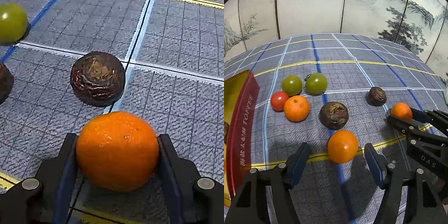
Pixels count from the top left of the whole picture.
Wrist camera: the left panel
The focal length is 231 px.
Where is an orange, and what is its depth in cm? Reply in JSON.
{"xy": [117, 149], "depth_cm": 9.5}
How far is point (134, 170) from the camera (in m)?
0.094
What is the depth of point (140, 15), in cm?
21.1
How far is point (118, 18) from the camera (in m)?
0.210
